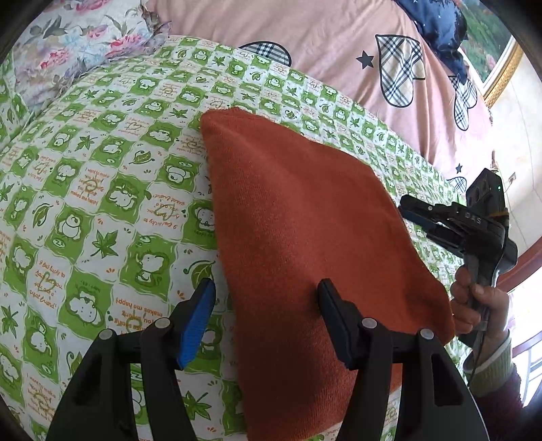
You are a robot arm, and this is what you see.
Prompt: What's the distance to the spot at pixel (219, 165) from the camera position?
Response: 16.6 centimeters.

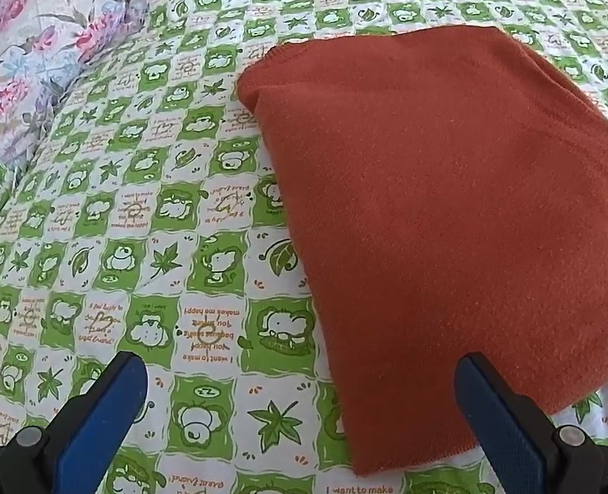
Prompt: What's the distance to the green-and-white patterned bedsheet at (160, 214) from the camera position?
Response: 26.8 centimeters.

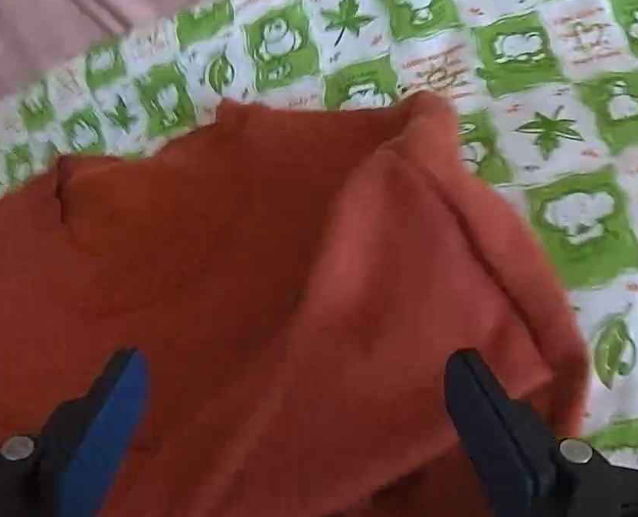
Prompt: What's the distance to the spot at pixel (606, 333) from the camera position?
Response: 14.6 centimeters.

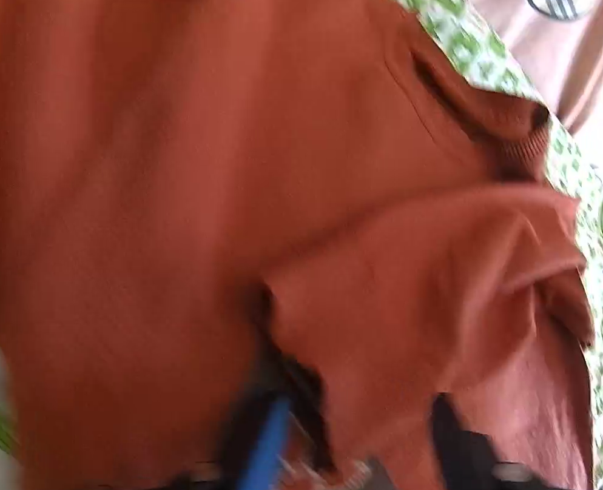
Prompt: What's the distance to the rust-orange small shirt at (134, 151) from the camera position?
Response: 10.2 centimeters.

